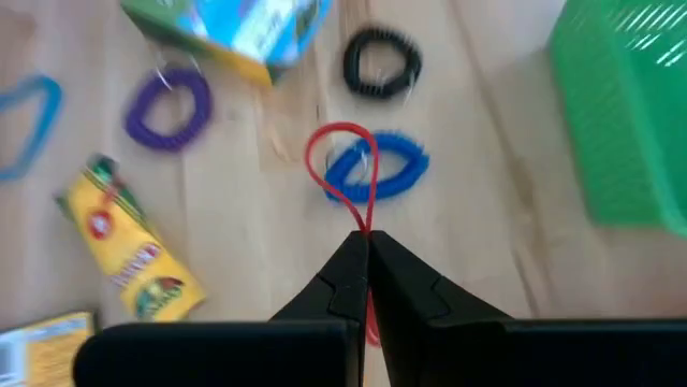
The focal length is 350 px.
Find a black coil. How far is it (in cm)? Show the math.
Pixel: (373, 33)
Edge pixels: (345, 54), (419, 73)
Size in the image = √((419 − 345)² + (73 − 54)²) = 76 px
Real size ≈ 4.7 cm
Depth = focal length × real size / size in the image = 350 × 4.7 / 76 = 21.6 cm
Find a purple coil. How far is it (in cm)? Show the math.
Pixel: (179, 76)
Edge pixels: (138, 142), (203, 78)
Size in the image = √((203 − 138)² + (142 − 78)²) = 91 px
Real size ≈ 5.3 cm
Depth = focal length × real size / size in the image = 350 × 5.3 / 91 = 20.4 cm
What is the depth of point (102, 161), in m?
0.18
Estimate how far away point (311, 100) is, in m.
0.21
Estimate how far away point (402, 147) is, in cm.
19.9
